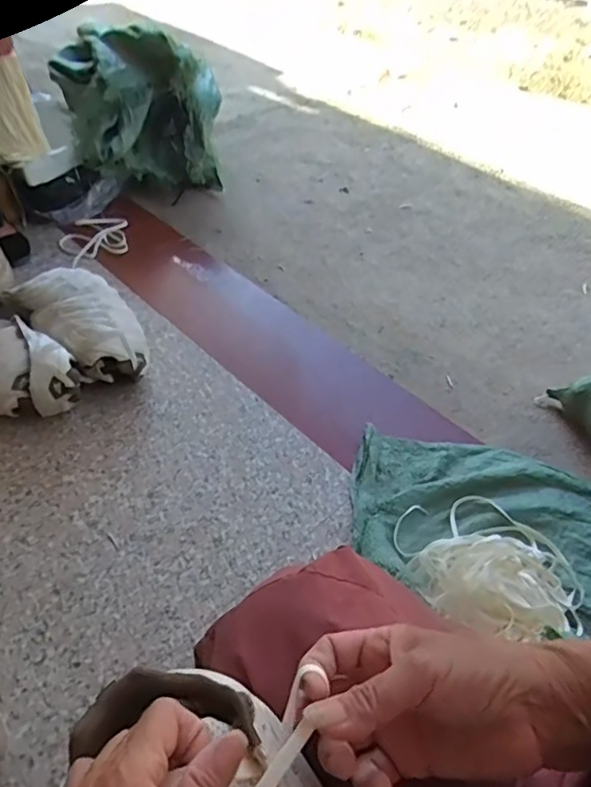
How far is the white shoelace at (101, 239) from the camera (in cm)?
150.0
